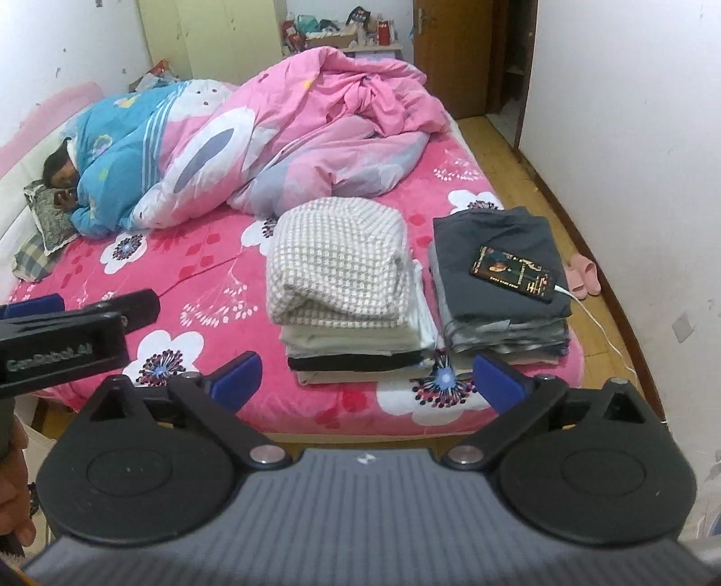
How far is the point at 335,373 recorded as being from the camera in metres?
0.591

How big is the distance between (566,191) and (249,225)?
5.234 ft

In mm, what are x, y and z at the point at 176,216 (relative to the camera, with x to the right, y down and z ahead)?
(-580, -194, 914)

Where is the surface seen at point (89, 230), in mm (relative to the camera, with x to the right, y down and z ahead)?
(-1017, -181, 934)

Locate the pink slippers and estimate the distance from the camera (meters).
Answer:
[584,275], 1.366 meters

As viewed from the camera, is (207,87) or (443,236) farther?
(207,87)

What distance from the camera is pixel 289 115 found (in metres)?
0.927

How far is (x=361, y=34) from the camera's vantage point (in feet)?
6.181

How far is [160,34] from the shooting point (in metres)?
1.640

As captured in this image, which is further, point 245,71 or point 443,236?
point 245,71

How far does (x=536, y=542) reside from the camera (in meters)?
0.033

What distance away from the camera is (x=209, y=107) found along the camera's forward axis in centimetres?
97.8

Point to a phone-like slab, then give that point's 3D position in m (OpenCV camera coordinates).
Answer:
(514, 272), at (0.264, -0.011, 0.559)

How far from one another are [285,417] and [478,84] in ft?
9.083

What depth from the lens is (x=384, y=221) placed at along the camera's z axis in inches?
24.57

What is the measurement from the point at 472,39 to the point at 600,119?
1.387 m

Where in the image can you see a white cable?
(595, 320)

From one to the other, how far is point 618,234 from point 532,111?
1046 millimetres

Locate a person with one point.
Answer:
(63, 180)

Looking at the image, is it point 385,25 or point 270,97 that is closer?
point 270,97

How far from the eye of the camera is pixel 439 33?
1861 mm

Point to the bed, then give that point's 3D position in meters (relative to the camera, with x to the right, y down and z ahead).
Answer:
(189, 252), at (-0.512, -0.077, 0.895)
